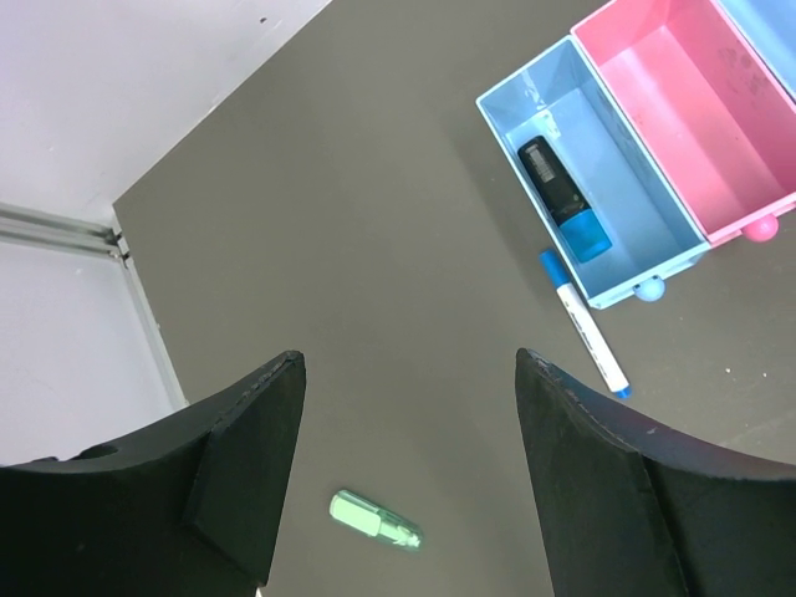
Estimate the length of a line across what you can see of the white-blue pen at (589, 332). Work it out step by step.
True size ≈ 12.3 cm
Edges: (544, 251), (625, 397)
Size in the image = √((625 - 544)² + (397 - 251)²) = 167 px
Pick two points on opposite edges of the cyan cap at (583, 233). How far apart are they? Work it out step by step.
True size ≈ 3.4 cm
Edges: (573, 216), (596, 256)
Size in the image = √((596 - 573)² + (256 - 216)²) = 46 px
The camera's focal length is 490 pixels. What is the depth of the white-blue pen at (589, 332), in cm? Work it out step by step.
Distance from the camera = focal length · true size / size in the image = 490 · 12.3 / 167 = 36.1 cm
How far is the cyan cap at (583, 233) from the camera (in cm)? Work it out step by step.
Distance from the camera = focal length · true size / size in the image = 490 · 3.4 / 46 = 36.2 cm
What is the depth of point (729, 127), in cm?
34.1
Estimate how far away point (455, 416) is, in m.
0.404
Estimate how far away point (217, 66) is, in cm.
49.5
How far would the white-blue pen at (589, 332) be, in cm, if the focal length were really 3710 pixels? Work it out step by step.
Distance from the camera = focal length · true size / size in the image = 3710 · 12.3 / 167 = 273.3 cm
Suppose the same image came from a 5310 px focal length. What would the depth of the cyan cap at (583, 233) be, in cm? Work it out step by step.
Distance from the camera = focal length · true size / size in the image = 5310 · 3.4 / 46 = 392.5 cm
